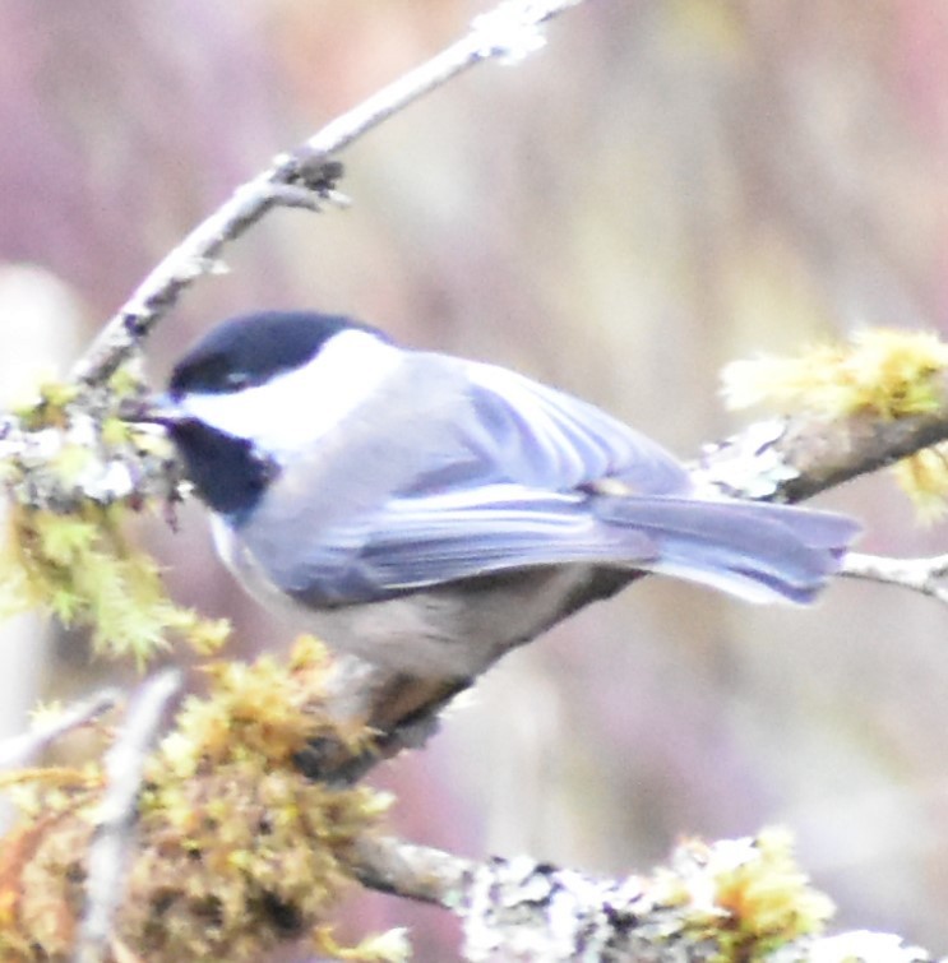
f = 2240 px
1. The black-capped chickadee — depth? Answer in a sentence.
Its depth is about 34.4 centimetres.
2. For this image, is pixel (494, 644) less than 20 centimetres away from the camera?
nope
3. Please tell me the depth of pixel (21, 577) as seen from the camera. Answer in a sentence.
That's 32.3 centimetres.
4. What's the distance to pixel (103, 568) from the camera position? Tell me briefly.
32.3 centimetres from the camera.
5. depth from camera for pixel (190, 735)
Tell me briefly.
30.6 centimetres.
6. Please estimate how far the black-capped chickadee at (447, 496) lies from pixel (190, 735). Tell me briefly.
roughly 6.0 centimetres
